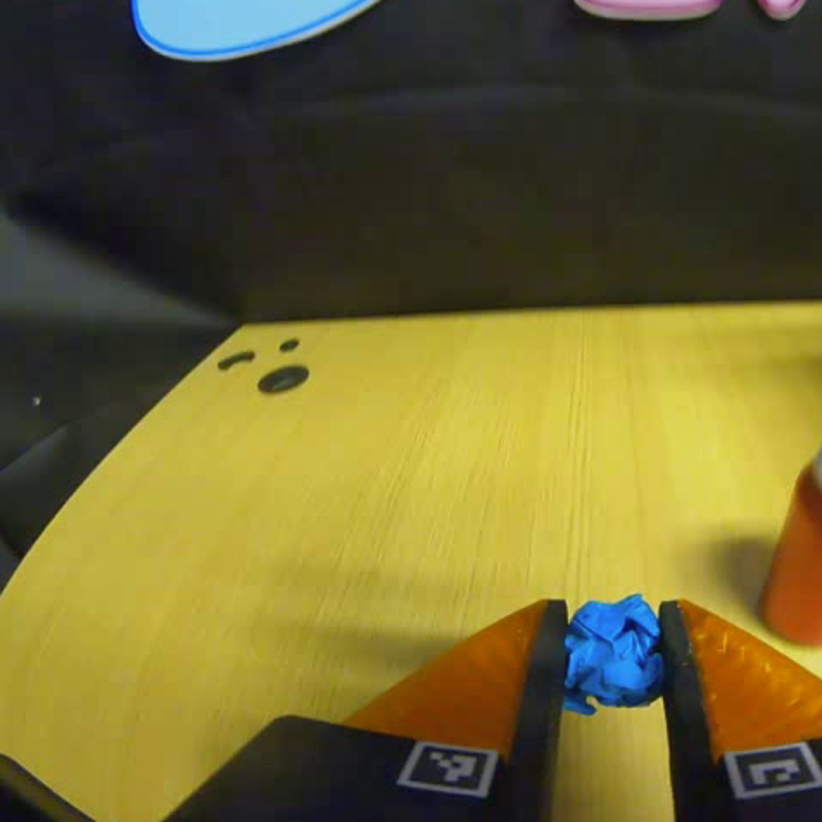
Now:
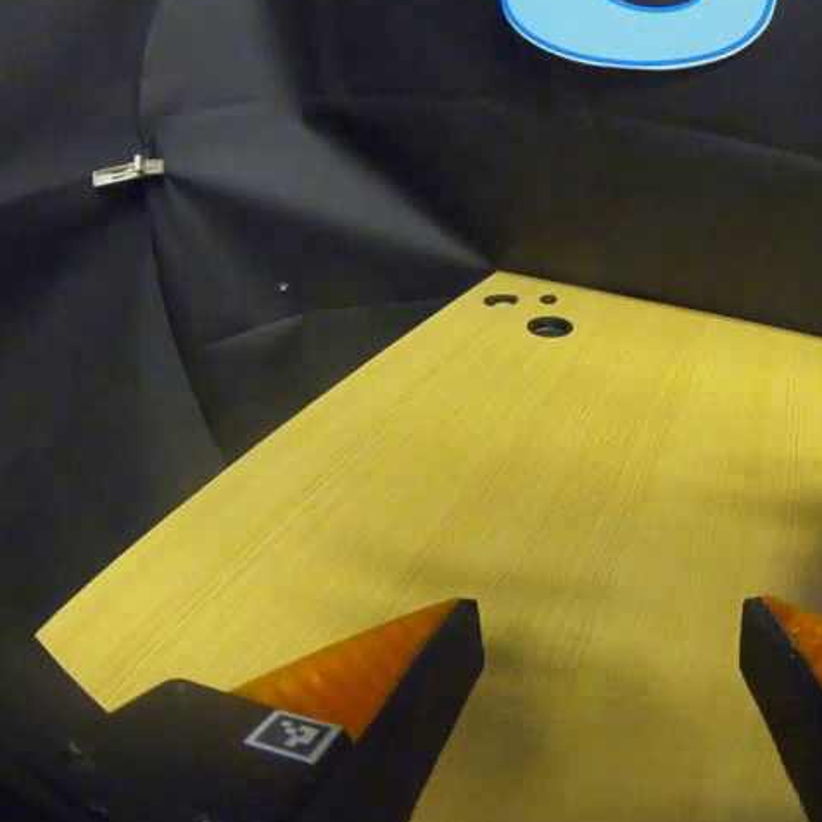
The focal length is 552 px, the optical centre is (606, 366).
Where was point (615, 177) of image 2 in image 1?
[298, 180]
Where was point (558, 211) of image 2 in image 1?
[256, 239]
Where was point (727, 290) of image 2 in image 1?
[476, 281]
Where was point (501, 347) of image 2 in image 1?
[225, 419]
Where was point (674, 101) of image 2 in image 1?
[342, 70]
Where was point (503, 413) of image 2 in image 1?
[216, 507]
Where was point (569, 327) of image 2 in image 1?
[305, 374]
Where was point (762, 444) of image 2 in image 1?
[539, 476]
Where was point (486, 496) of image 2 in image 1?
[196, 626]
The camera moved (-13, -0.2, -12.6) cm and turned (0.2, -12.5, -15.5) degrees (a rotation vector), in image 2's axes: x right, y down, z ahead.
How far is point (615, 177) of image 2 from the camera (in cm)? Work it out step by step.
Match in image 1: (298, 180)
Lens distortion: too large to triangulate
Depth ≈ 58.2 cm
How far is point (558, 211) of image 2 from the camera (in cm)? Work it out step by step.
Match in image 1: (256, 239)
Lens distortion: too large to triangulate
Depth ≈ 63.1 cm
